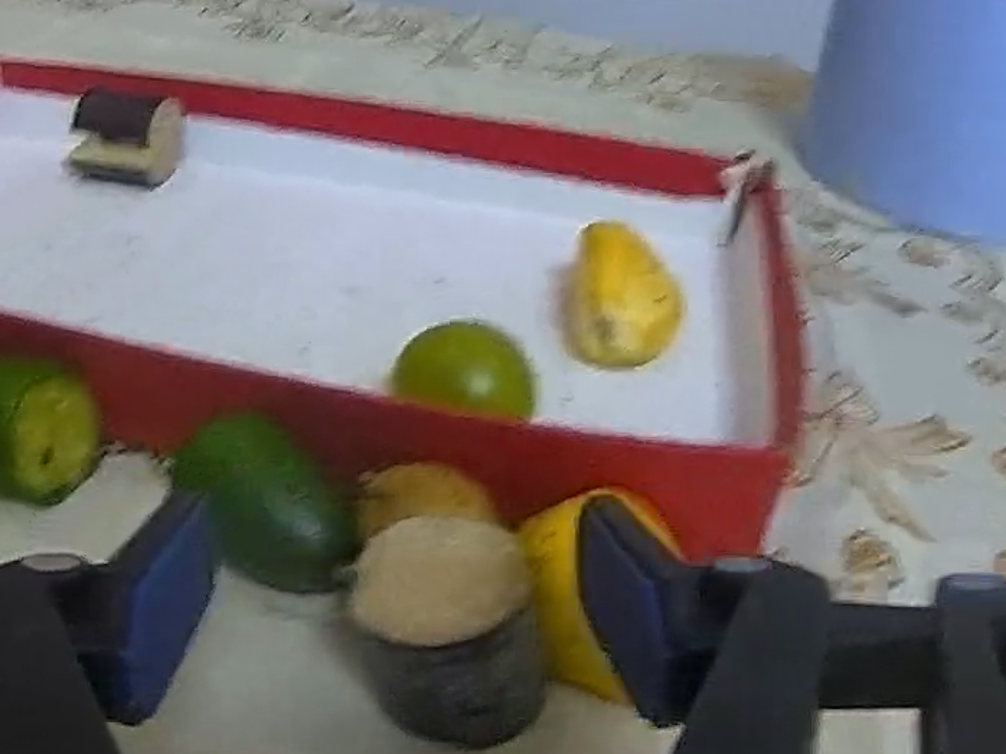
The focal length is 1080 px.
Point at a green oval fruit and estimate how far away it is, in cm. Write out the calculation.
Pixel: (278, 519)
Edge pixels: (200, 429), (333, 586)
Size in pixels = sqrt((333 - 200)^2 + (586 - 429)^2) = 206 px
Real size ≈ 4.3 cm
Distance from the camera = focal length * real size / size in pixels = 1080 * 4.3 / 206 = 22.5 cm
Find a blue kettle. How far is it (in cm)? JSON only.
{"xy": [967, 90], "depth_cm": 42.2}
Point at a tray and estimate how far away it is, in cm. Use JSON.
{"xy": [310, 232], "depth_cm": 37.8}
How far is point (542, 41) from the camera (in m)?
0.670
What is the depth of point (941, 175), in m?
0.437
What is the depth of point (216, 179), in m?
0.409
